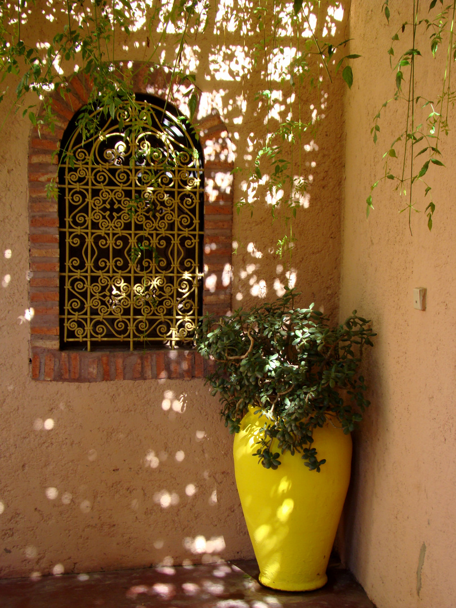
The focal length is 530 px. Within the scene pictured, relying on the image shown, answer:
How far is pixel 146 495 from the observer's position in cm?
317

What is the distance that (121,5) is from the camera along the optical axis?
2.95 metres

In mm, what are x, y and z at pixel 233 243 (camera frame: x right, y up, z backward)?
(36, 366, -3182)

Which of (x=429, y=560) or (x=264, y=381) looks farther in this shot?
(x=264, y=381)

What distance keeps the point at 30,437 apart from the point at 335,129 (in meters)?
2.58

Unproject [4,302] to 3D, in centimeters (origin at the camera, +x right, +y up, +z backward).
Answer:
(-126, 1, -297)

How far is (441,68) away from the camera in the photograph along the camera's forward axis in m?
2.21

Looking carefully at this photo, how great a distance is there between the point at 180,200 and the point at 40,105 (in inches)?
36.5

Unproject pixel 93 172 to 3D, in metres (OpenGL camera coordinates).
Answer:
(-0.78, 0.76, -3.04)

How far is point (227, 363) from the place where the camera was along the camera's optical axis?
2.83 metres

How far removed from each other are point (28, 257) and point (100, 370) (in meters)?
0.76

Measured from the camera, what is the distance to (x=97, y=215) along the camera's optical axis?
3.06 m

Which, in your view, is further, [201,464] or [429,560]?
[201,464]

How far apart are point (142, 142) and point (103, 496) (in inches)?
82.9

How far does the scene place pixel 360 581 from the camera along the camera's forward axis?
2939 millimetres

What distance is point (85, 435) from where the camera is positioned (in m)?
3.09

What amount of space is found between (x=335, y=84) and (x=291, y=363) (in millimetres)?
1732

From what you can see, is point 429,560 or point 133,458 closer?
point 429,560

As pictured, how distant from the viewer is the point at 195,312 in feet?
10.5

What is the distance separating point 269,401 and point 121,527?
1256 millimetres

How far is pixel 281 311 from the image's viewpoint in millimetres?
2867
